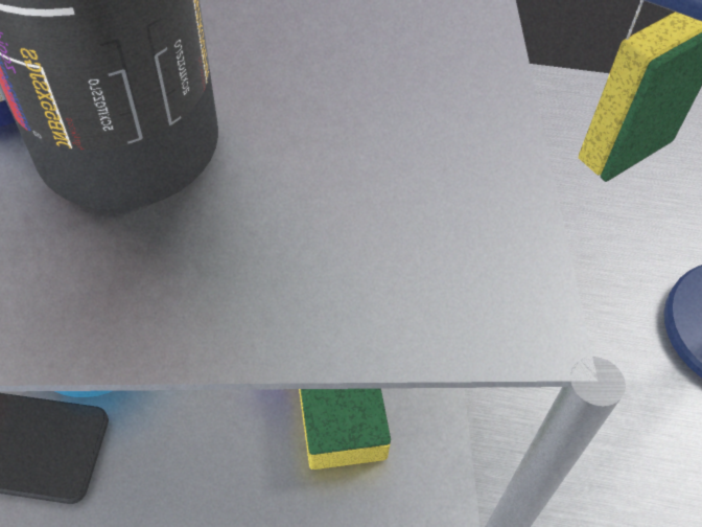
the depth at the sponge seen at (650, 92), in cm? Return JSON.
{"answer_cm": 51.6}
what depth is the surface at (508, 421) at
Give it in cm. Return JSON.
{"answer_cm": 61.3}
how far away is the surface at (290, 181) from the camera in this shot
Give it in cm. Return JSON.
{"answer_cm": 37.8}
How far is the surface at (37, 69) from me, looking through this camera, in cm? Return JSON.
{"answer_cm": 29.8}
